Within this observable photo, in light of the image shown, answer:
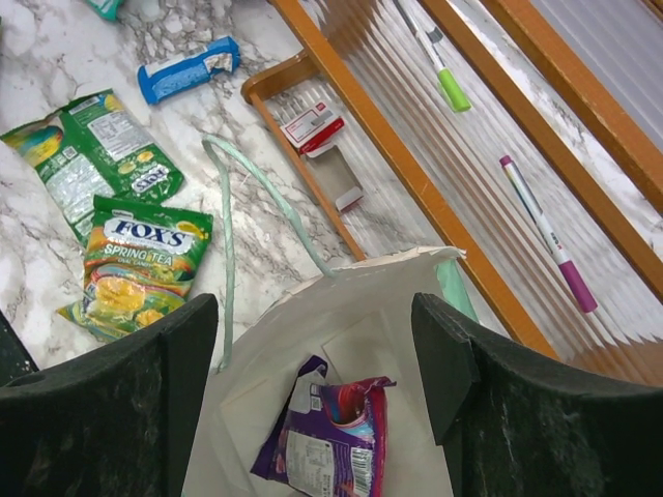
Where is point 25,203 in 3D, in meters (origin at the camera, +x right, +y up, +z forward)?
(-0.358, 0.055, 0.468)

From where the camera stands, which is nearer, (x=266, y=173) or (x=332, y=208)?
(x=332, y=208)

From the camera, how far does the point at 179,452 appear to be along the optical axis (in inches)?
4.30

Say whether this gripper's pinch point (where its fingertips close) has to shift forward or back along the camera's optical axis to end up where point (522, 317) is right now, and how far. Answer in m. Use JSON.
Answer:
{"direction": "forward", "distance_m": 0.166}

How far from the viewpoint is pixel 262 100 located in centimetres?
52.0

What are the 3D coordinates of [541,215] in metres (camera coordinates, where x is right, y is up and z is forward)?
(0.168, 0.028, 0.327)

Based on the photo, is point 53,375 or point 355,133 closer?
point 53,375

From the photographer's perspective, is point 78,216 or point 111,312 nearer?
point 111,312

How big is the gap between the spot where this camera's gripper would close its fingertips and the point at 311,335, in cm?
29.7

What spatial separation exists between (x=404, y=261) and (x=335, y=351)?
243 millimetres

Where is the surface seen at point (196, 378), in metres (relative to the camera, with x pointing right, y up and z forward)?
(-0.041, -0.039, 0.122)

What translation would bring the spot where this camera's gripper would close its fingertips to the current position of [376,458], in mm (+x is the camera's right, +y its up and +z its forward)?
(41, -146, 171)

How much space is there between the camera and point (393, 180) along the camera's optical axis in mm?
505

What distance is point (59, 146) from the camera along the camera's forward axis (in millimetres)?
457

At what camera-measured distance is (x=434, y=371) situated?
119mm

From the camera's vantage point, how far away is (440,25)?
0.380 m

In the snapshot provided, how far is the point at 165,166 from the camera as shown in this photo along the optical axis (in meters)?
0.479

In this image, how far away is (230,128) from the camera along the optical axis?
0.511 meters

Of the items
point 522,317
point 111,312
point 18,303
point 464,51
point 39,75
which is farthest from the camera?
point 39,75

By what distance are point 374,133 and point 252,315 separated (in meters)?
0.238

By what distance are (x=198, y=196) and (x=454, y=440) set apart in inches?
17.45

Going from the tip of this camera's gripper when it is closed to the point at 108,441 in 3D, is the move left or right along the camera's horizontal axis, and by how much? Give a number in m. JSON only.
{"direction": "left", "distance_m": 0.034}

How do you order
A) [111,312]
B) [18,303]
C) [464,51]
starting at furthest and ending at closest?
[18,303] > [111,312] > [464,51]

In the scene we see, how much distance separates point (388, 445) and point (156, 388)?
36.4cm

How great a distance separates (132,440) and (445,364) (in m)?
0.076

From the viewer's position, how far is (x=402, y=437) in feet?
1.339
